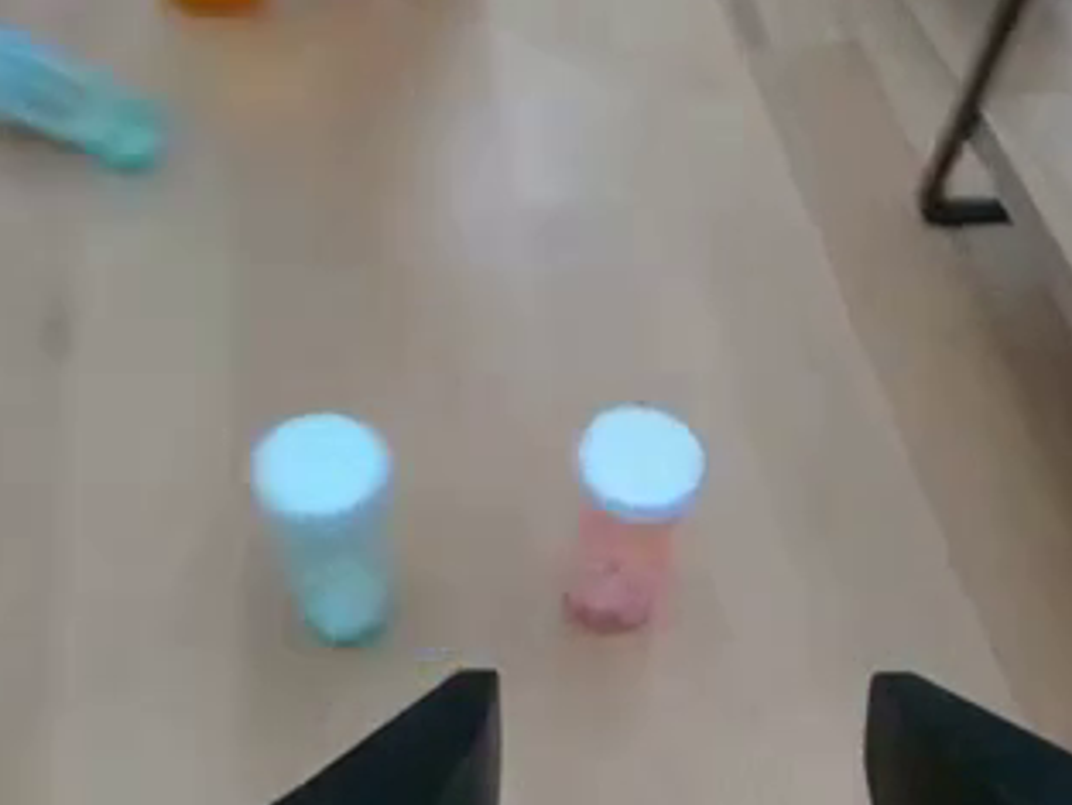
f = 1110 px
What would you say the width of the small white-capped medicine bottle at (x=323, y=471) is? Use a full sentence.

The estimated width of the small white-capped medicine bottle at (x=323, y=471) is 2.3 centimetres.

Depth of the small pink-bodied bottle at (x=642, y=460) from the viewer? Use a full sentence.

In camera coordinates, the small pink-bodied bottle at (x=642, y=460) has a depth of 23.5 centimetres.

